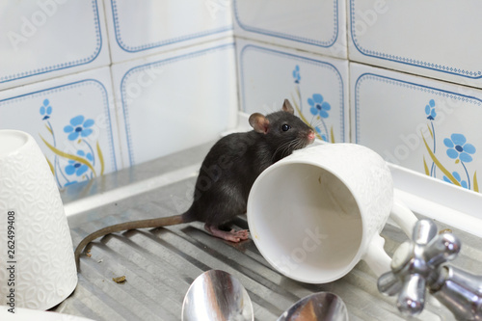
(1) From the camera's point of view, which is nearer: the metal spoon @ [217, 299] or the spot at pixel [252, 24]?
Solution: The metal spoon @ [217, 299] is closest.
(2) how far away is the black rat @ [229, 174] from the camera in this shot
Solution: Roughly 0.750 m.
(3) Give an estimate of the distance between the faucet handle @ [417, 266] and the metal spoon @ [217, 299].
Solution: Somewhere around 0.151 m.
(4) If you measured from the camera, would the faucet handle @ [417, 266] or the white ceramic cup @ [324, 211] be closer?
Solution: It looks like the faucet handle is nearer.
